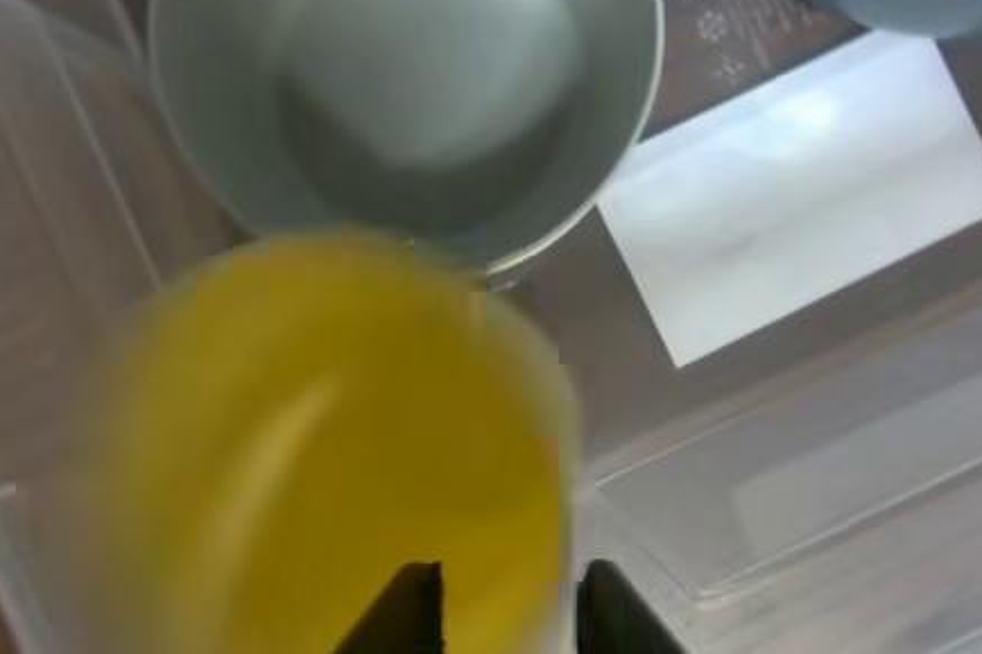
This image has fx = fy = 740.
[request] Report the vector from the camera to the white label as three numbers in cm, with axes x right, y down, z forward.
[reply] (10.1, -4.8, 23.7)
